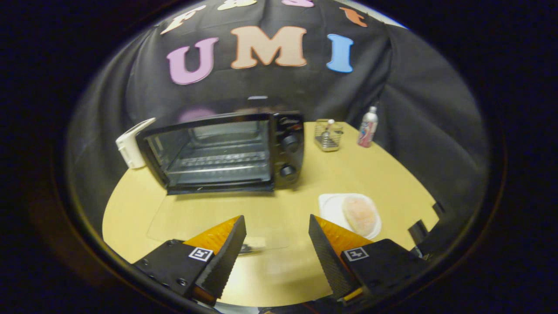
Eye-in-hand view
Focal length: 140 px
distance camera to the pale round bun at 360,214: 24.0 centimeters.
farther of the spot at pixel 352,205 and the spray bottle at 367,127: The spray bottle at 367,127.
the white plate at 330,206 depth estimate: 27.7 centimeters.
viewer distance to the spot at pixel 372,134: 48.3 centimeters.
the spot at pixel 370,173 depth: 38.3 centimeters.
